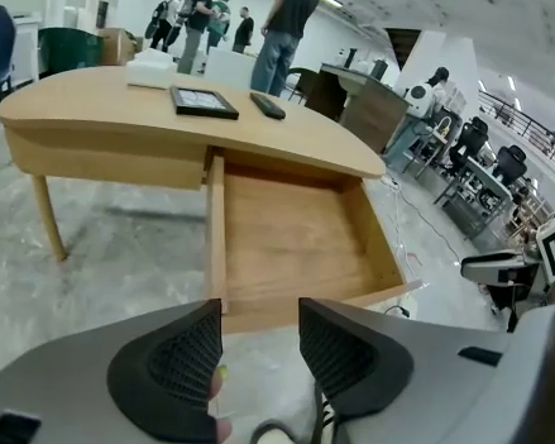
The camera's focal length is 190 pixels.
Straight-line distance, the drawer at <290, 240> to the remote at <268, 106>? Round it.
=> Somewhere around 12 in.
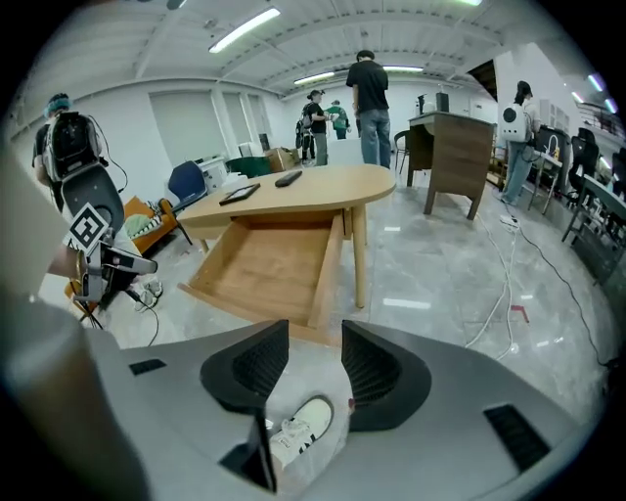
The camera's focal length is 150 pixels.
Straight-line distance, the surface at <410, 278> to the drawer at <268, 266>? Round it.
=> Somewhere around 25 in.
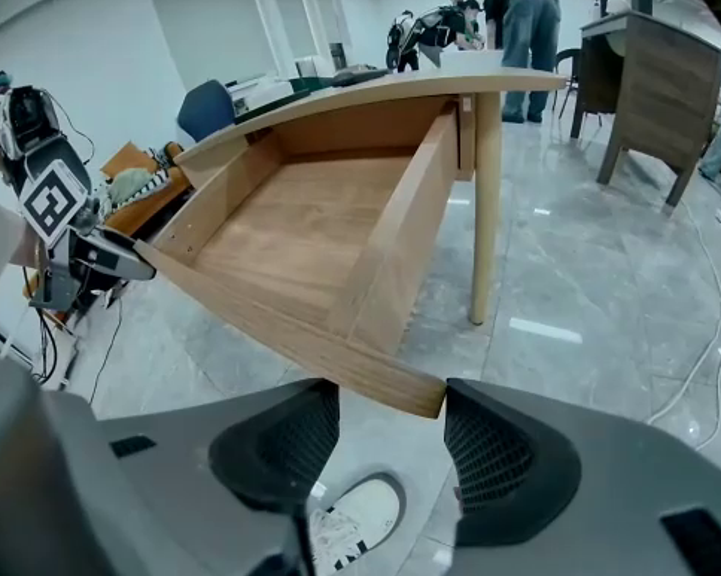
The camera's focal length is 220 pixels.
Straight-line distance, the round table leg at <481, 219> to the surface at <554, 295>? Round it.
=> Somewhere around 13 in.
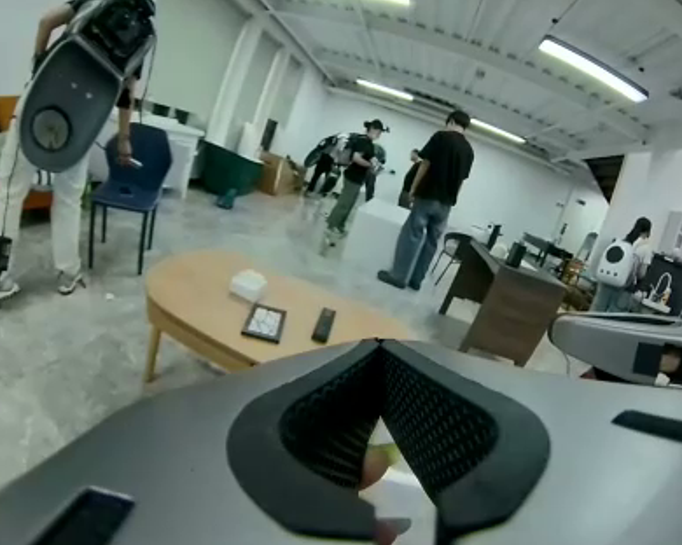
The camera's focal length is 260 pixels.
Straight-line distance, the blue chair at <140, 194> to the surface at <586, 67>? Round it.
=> Somewhere around 139 in.
